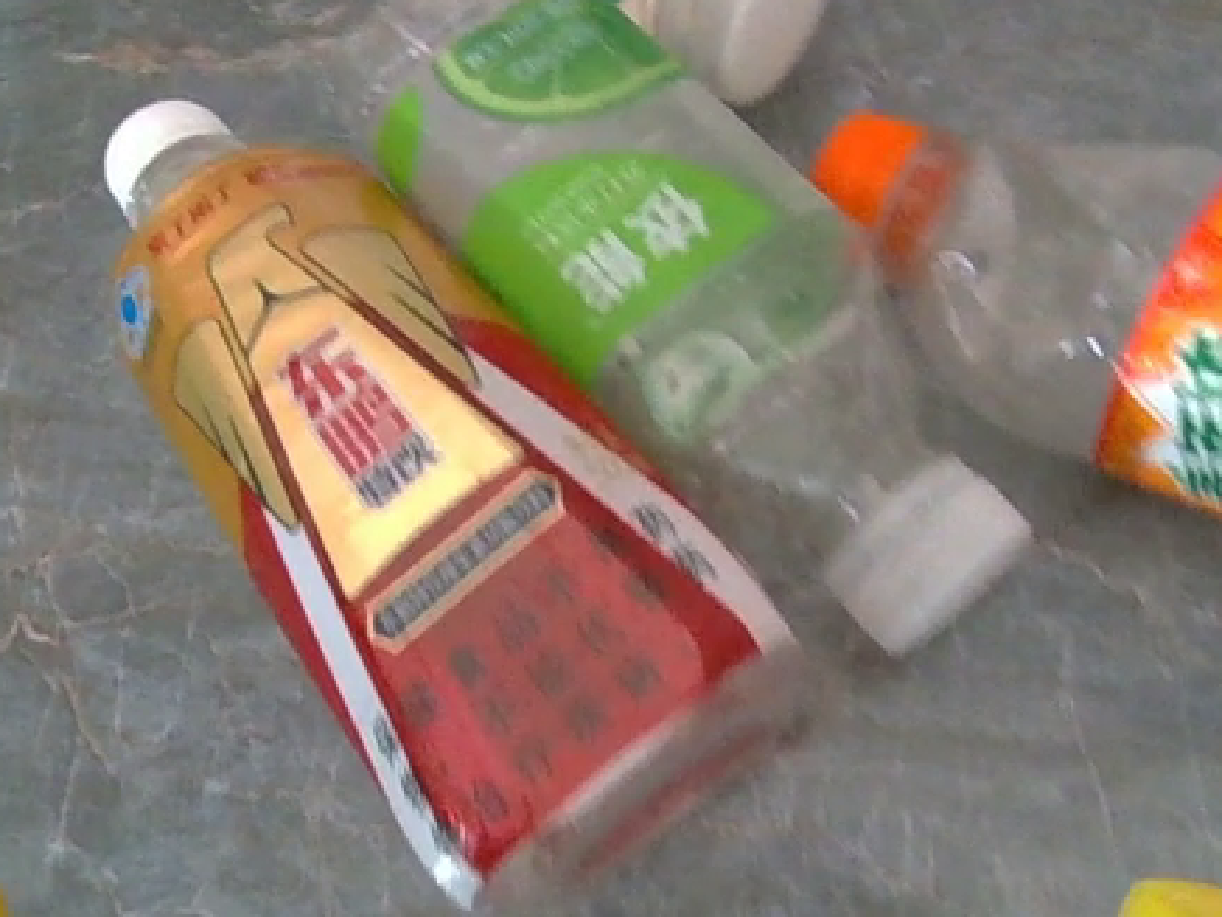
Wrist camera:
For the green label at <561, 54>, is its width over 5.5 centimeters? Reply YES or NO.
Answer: NO
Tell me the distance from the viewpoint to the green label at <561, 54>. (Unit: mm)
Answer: 202 millimeters
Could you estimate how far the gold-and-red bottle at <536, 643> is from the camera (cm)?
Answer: 15.9 centimeters
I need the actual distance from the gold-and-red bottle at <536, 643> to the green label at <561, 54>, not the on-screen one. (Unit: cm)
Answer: 11.3 centimeters
